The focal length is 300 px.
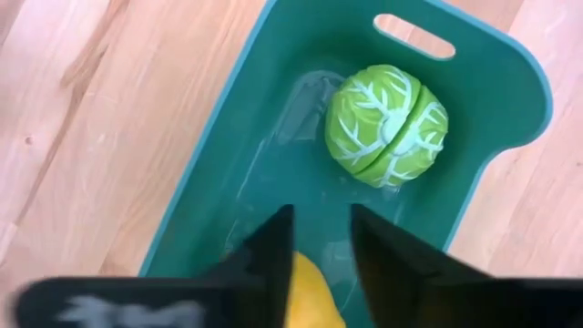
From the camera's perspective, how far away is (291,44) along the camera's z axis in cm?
12.7

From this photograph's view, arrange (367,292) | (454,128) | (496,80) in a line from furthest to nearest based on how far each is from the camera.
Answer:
(454,128), (496,80), (367,292)

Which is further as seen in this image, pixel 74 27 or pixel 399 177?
pixel 74 27

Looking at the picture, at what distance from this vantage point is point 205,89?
155 mm

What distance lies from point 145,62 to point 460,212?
168mm

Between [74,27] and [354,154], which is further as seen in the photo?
[74,27]

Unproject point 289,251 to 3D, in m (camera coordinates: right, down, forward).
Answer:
(-0.001, 0.024, 0.081)

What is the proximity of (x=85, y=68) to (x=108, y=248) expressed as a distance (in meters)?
0.094

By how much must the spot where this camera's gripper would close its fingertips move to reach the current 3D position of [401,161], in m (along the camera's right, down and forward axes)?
(0.033, -0.020, 0.008)

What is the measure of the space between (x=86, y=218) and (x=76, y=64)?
80 millimetres

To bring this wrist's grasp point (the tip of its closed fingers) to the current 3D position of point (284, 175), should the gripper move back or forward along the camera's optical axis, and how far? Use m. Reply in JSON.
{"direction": "forward", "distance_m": 0.045}

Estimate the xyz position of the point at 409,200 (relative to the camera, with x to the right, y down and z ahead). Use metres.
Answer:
(0.062, 0.019, 0.156)

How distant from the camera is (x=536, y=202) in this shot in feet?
0.533

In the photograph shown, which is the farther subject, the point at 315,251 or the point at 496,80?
the point at 315,251

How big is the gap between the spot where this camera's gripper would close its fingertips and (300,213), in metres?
0.046

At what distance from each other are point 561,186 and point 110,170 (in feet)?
0.806

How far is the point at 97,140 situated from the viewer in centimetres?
15.3

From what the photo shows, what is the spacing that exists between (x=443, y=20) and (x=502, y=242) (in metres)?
0.129

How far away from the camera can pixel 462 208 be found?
0.123 meters

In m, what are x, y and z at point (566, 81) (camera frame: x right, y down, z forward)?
(0.152, -0.046, 0.162)

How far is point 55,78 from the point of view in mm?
151

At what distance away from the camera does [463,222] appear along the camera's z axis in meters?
0.161

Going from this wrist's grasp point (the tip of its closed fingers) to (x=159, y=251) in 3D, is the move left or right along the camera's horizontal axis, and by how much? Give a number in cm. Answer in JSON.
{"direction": "left", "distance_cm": 5.4}

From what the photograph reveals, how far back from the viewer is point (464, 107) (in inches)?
5.03

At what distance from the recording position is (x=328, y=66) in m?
0.152

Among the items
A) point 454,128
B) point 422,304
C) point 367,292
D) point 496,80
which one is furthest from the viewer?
point 454,128

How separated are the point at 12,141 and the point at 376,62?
0.188 meters
